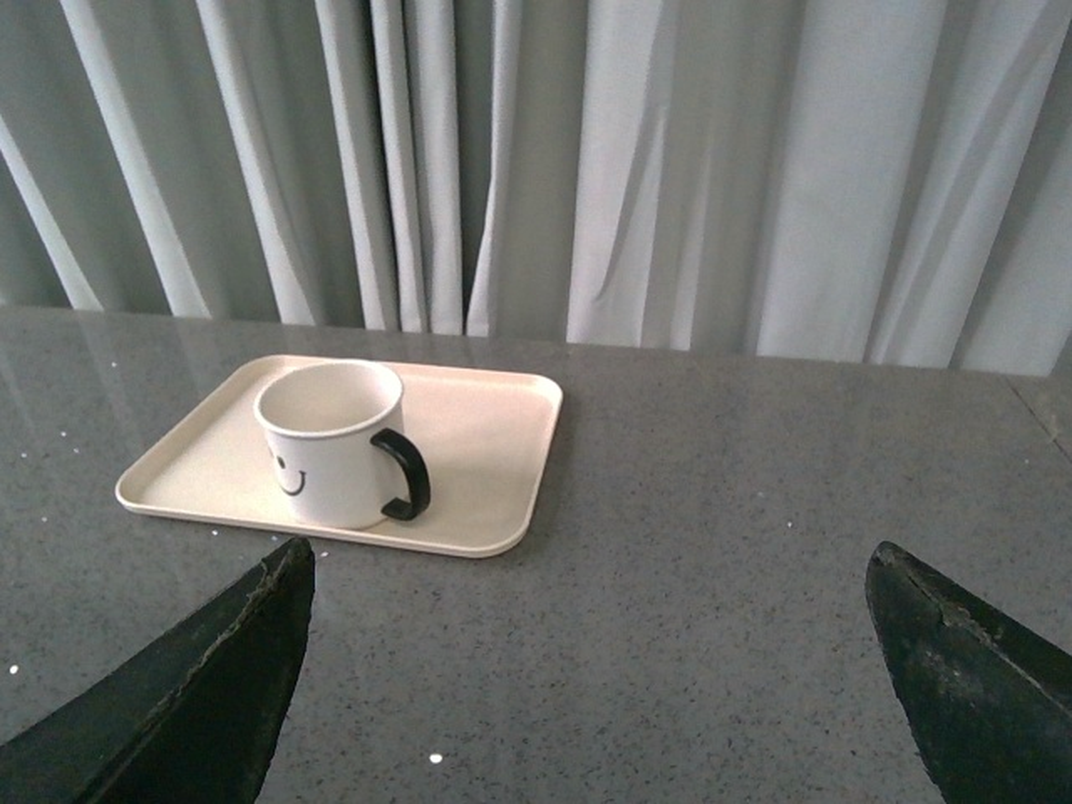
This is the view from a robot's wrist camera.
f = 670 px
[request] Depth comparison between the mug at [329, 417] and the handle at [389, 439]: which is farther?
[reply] The mug
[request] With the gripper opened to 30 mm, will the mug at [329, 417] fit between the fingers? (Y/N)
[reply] N
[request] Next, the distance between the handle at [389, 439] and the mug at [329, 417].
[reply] 3.6 in
